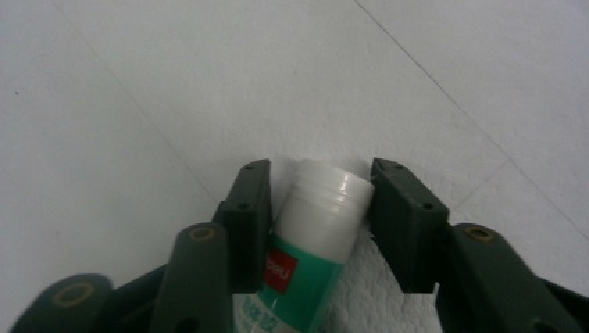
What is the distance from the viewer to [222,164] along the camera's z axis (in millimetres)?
115

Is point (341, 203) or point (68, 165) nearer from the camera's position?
point (341, 203)

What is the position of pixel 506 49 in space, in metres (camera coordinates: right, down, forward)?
(0.080, -0.044, 0.113)

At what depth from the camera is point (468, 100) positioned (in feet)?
0.369

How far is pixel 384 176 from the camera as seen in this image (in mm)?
82

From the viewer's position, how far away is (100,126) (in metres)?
0.118

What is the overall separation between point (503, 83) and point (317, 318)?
0.351 ft

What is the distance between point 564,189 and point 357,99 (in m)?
0.081

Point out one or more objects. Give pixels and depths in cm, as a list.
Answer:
- glue stick (316, 235): 8.6 cm

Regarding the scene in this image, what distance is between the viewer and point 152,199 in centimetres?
11.5

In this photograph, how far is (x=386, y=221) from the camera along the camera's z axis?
0.081m

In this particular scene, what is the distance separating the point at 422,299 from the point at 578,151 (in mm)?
78

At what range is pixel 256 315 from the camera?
0.248ft

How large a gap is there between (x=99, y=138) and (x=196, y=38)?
55 millimetres

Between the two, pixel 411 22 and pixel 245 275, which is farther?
pixel 411 22

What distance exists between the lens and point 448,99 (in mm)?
113

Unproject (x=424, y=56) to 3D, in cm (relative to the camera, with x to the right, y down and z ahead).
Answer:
(5.0, -4.2, 11.5)
